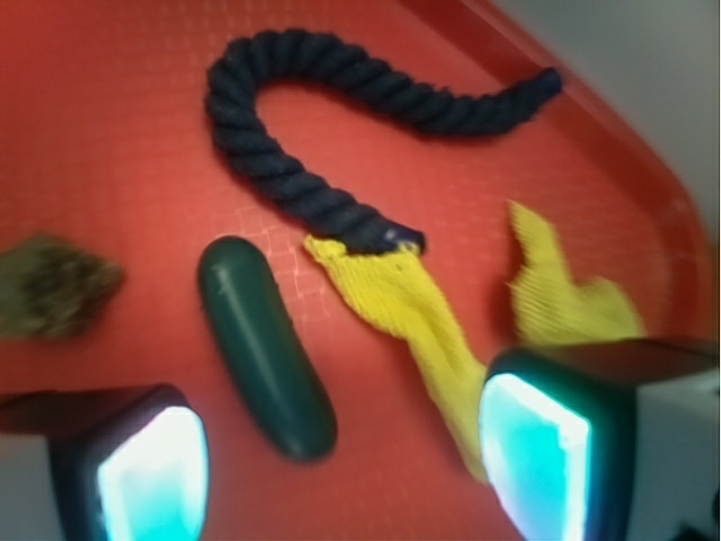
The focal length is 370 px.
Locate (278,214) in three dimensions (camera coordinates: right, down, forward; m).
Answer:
(-0.023, -0.022, 0.133)

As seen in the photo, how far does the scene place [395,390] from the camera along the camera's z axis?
13.6 cm

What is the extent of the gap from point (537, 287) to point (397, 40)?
0.12m

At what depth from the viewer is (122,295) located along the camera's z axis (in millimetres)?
119

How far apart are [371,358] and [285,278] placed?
42mm

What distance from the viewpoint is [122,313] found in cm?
11.9

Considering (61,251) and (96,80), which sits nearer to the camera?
(61,251)

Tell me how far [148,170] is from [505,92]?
141mm

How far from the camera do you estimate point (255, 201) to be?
0.433 feet

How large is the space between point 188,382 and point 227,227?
0.05m

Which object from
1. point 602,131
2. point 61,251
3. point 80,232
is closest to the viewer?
point 61,251

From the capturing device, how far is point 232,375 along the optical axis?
109mm

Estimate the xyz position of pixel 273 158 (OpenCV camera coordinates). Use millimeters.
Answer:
(-22, -38, 119)

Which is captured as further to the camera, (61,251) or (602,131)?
(602,131)

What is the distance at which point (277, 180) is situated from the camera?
0.12 m

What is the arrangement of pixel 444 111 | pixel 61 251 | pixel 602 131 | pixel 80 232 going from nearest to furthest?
1. pixel 61 251
2. pixel 80 232
3. pixel 444 111
4. pixel 602 131

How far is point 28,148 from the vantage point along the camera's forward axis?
0.384 ft

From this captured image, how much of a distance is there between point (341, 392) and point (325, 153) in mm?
88

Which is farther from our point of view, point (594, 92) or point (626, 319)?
point (594, 92)

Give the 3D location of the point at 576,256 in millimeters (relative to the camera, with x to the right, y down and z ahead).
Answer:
(104, -9, 161)

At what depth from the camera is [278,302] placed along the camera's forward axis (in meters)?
0.11

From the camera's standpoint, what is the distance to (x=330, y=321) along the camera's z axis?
13.3 cm

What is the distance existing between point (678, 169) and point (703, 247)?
0.04m
